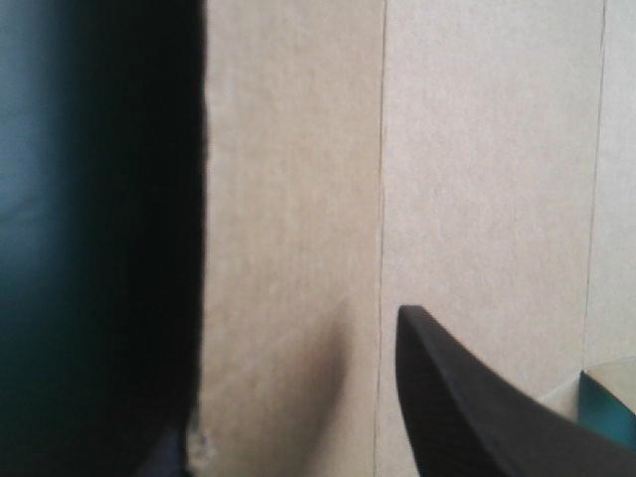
Input: depth from camera for pixel <586, 376>
1) 0.065 m
2) 0.283 m
3) 0.135 m
Output: 2) 0.283 m
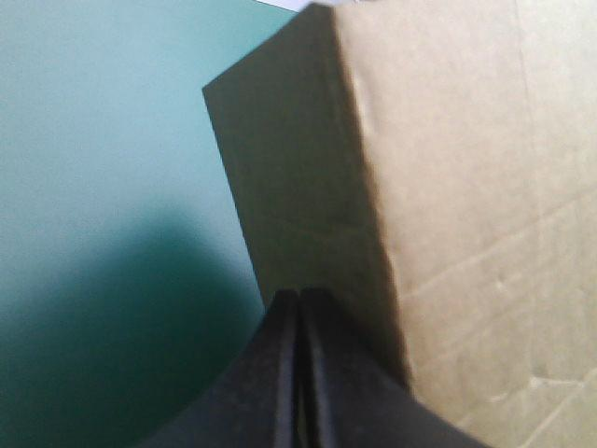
Input: depth from camera for pixel <194, 246>
1) 1.422 m
2) 2.672 m
3) 0.403 m
4) 0.757 m
Output: 3) 0.403 m
